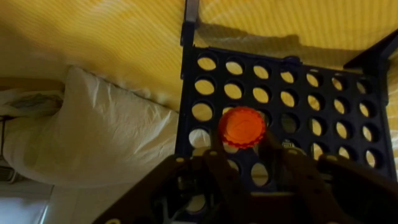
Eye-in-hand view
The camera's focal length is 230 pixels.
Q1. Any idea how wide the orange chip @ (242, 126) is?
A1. ~3.2 centimetres

